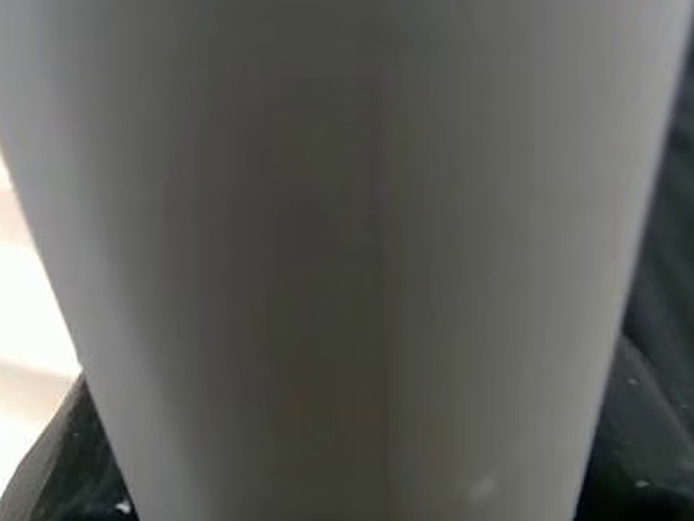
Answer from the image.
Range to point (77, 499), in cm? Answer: 5.7 centimetres.
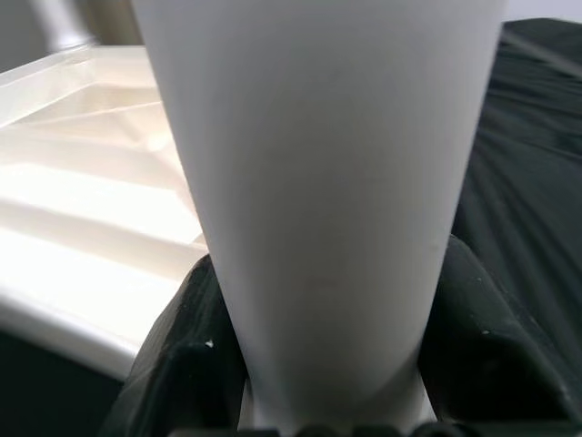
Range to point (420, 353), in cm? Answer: 6.2 centimetres.
